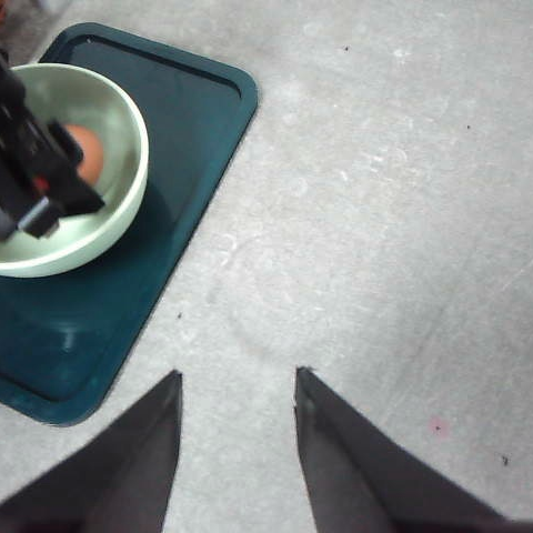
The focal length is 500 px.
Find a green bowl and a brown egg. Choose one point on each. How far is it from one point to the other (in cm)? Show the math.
Green bowl: at (68, 93), depth: about 31.1 cm
Brown egg: at (90, 167), depth: about 30.6 cm
Gap across the image: about 4.8 cm
Depth gap = 31.1 - 30.6 = 0.5 cm
Total distance = sqrt(gap across the image^2 + depth gap^2) = sqrt(4.8^2 + 0.5^2) = 4.8 cm
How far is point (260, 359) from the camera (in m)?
0.294
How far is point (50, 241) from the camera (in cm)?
31.3
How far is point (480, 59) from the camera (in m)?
0.375
